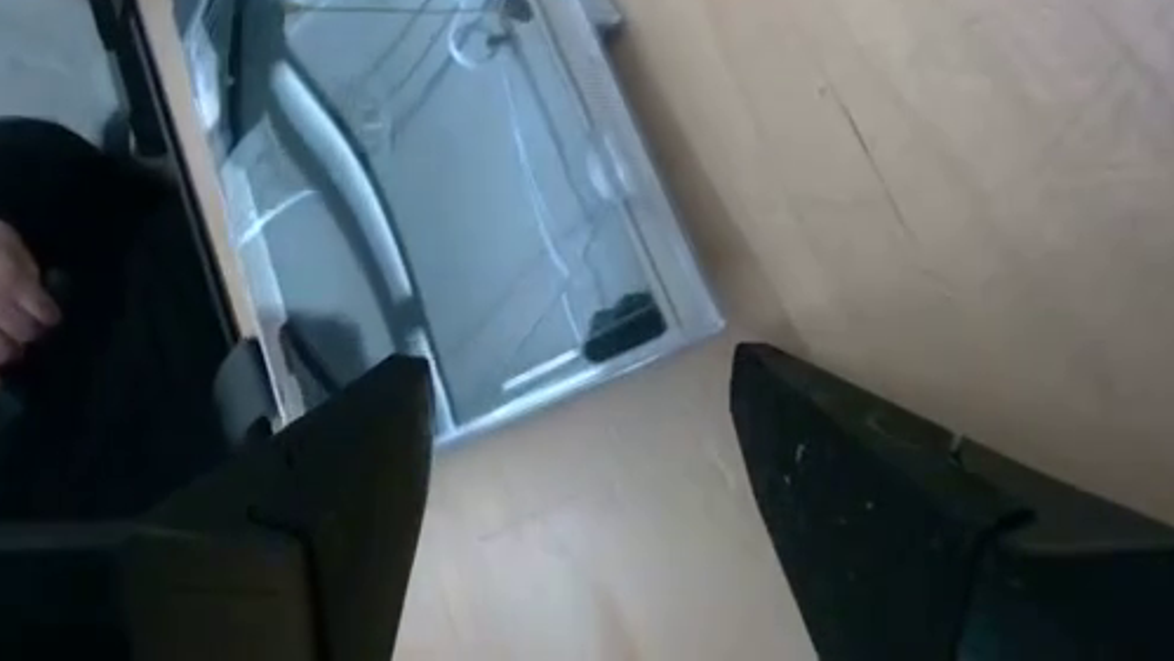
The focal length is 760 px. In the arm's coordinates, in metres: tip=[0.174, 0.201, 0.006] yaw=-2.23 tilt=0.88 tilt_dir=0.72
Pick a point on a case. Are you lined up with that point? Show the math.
Case: at (664, 323)
Spot straight below the gripper: (647, 352)
Error right in the picture ≈ 0.003 m
Error up in the picture ≈ 0.006 m
Picture right, in the arm's axes = (cos(yaw), sin(yaw)) = (cos(-2.23), sin(-2.23)) = (-0.612, -0.790)
Picture up, in the arm's axes = (-sin(yaw), cos(yaw)) = (0.790, -0.612)
Move = error right × picture right + error up × picture up = 0.003 × (-0.612, -0.790) + 0.006 × (0.790, -0.612) = (0.003, -0.006) m
New position = tip + move = (0.174, 0.201) + (0.003, -0.006) = (0.177, 0.195) m
Distance to move = √(0.003² + (-0.006)²) = 0.007 m
Lined up (within 0.02 m)? 0.007 < 0.02, so yes
